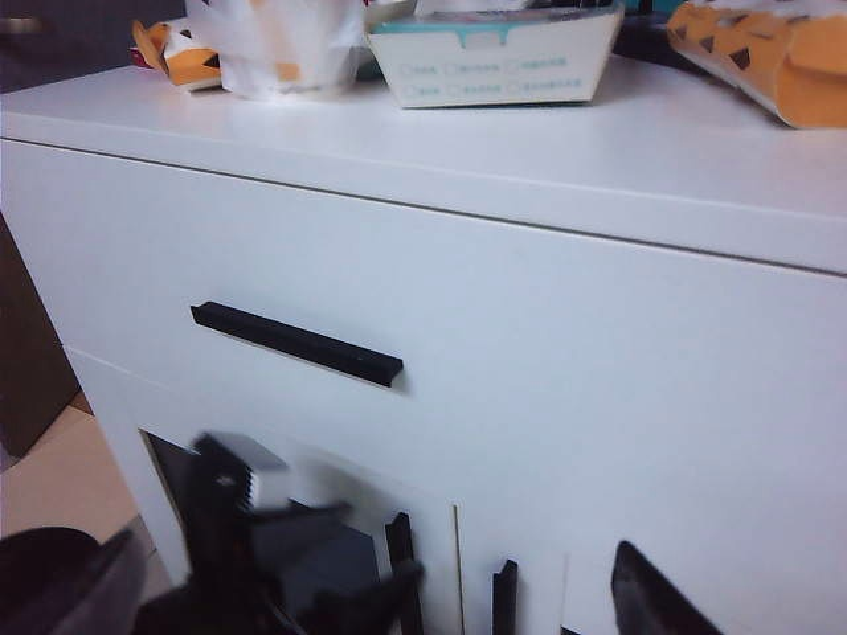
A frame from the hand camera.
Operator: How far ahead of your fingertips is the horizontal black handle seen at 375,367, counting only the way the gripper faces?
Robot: 19.2 cm.
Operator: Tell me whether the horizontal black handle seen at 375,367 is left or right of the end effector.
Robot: Left.
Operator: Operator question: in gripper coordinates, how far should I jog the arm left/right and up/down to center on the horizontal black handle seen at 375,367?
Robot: 2.5 cm left / 10.6 cm down.
